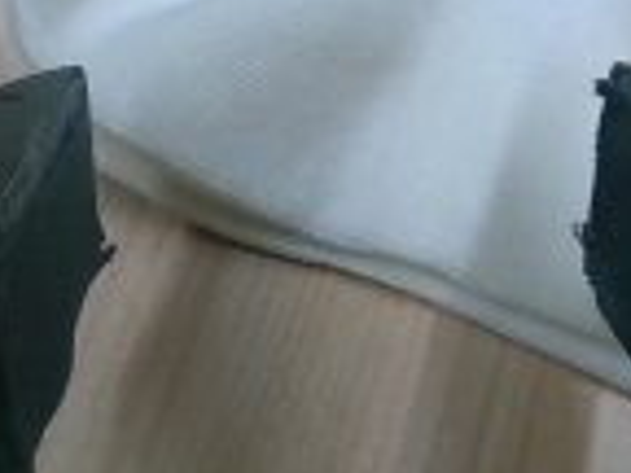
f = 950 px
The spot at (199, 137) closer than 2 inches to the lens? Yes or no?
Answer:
no
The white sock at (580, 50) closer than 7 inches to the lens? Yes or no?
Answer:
yes
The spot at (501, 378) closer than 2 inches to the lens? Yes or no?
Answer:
no
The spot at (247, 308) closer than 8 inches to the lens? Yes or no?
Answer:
yes
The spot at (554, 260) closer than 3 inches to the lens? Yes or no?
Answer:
no
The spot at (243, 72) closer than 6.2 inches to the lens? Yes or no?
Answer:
yes
